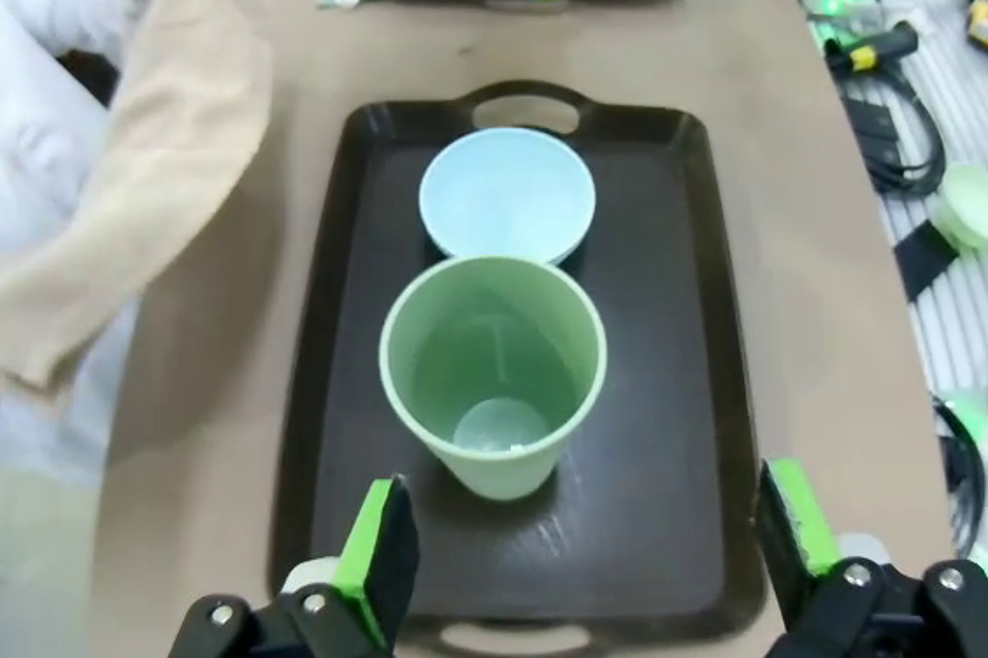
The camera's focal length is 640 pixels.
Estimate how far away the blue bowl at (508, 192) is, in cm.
41.3
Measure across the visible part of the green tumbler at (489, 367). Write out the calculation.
True span ≈ 8.7 cm
Edge pixels: (426, 447), (564, 274)
Span in the image = √((564 − 426)² + (447 − 274)²) = 221 px
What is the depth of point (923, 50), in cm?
81.7
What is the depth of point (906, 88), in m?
0.764
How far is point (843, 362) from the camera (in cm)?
41.9
